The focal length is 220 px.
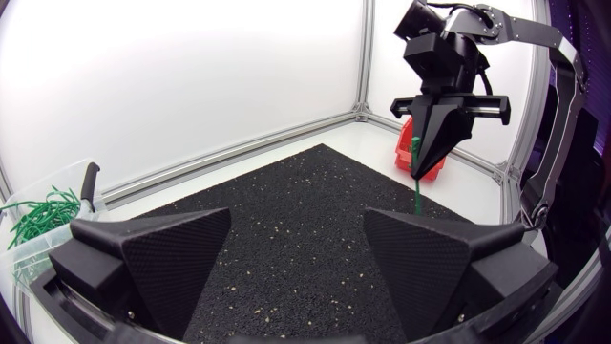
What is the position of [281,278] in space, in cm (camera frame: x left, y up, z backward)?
(2.3, -18.1, -28.2)

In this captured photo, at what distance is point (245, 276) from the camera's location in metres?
0.28

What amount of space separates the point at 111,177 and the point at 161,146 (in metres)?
0.16

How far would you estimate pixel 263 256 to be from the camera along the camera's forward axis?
0.32 m

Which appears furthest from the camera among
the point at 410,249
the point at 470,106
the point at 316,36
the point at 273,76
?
the point at 316,36

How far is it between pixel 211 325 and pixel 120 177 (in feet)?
1.39

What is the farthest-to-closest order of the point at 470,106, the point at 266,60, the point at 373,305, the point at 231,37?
the point at 266,60 → the point at 231,37 → the point at 373,305 → the point at 470,106

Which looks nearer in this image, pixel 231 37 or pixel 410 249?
pixel 410 249

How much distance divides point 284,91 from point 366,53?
44.1cm

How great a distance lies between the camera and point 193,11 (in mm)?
385

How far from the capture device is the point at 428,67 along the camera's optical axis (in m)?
0.18

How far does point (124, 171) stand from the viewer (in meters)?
0.41

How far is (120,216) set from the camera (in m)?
0.36

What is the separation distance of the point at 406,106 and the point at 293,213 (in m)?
0.28

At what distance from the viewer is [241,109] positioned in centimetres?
59.2

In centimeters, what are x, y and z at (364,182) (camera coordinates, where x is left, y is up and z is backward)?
(-16.4, -6.6, -50.6)

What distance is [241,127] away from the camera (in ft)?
2.02

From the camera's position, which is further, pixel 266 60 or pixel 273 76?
pixel 273 76

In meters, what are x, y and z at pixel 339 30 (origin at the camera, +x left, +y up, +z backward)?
(-0.163, 0.479, -0.716)

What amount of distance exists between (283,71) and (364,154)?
364 mm

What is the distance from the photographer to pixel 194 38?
0.42 metres

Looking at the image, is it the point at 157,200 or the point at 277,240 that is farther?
the point at 157,200

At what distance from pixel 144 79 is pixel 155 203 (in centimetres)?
28.5
